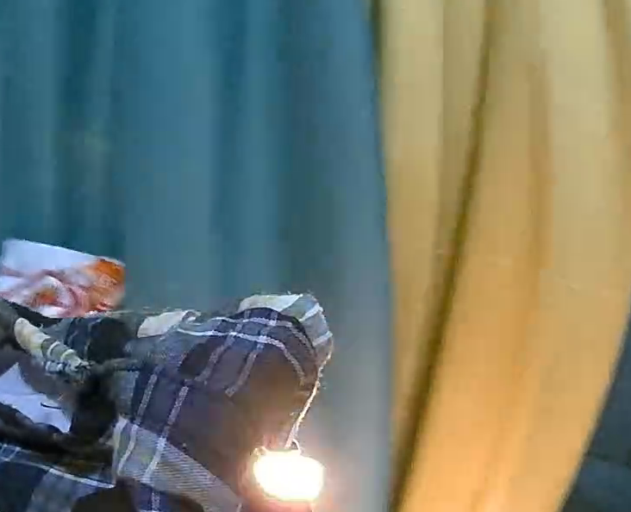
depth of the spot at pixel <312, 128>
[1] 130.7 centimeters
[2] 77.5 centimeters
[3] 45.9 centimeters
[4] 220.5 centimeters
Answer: [3]
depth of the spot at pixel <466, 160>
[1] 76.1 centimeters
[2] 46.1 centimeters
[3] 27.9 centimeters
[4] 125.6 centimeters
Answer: [2]
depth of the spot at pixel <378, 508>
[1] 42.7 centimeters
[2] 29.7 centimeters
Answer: [1]
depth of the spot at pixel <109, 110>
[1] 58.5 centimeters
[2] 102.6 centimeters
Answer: [1]
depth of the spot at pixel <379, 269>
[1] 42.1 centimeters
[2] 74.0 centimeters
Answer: [1]
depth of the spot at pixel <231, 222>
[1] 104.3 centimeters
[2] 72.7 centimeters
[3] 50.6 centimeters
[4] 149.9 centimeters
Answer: [3]
